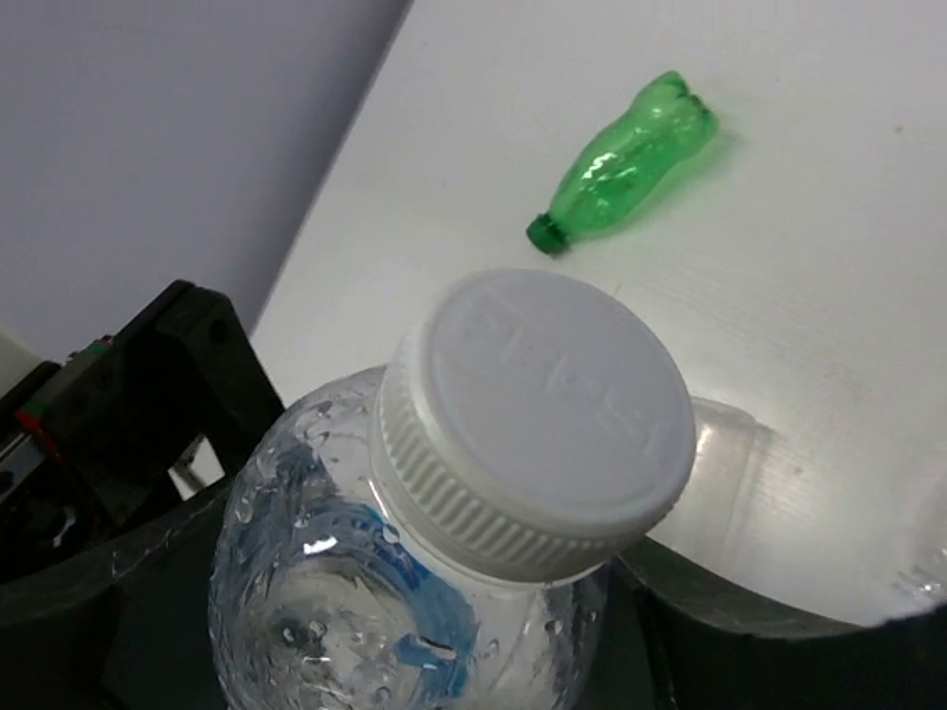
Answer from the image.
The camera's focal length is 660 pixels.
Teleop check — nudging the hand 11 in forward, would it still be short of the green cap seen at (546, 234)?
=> yes
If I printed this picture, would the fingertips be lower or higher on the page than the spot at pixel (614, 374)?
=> lower
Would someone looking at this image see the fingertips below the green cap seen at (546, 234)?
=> yes
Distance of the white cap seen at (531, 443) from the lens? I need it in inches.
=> 3.0
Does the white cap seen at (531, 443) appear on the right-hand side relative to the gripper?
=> yes
